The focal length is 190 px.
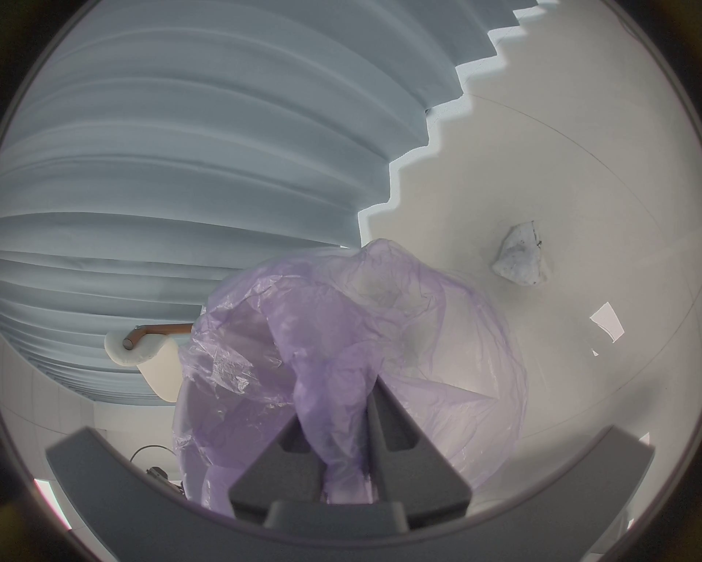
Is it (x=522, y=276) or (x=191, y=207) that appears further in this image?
(x=191, y=207)

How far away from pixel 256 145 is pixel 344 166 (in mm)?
221

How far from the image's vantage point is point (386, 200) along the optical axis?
57.5cm

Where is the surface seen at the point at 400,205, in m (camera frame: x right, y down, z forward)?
(0.149, -0.230, 0.538)

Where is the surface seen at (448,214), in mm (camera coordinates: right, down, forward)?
(239, -165, 416)

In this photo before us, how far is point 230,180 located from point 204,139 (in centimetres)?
12.5

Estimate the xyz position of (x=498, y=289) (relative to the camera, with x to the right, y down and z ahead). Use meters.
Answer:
(0.302, 0.016, 0.325)

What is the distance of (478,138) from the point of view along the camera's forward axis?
0.329m

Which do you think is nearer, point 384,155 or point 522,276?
point 522,276

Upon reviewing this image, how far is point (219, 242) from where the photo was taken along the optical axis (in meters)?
0.490

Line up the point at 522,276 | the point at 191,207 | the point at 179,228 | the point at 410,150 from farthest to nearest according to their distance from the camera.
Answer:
the point at 410,150 > the point at 179,228 > the point at 191,207 > the point at 522,276

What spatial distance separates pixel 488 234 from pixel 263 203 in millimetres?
538

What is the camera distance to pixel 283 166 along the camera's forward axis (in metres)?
0.398

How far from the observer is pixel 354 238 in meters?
0.627

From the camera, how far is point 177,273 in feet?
1.466

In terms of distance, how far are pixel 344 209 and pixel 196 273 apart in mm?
512

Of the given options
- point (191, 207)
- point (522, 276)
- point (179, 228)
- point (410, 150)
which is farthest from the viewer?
point (410, 150)

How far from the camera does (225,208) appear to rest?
0.388m

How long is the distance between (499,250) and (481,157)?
223mm

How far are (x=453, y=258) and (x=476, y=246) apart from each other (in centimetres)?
6.1

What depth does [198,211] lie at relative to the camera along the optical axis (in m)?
0.350

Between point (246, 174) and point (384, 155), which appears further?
point (384, 155)

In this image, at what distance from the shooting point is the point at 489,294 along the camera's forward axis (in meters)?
0.345
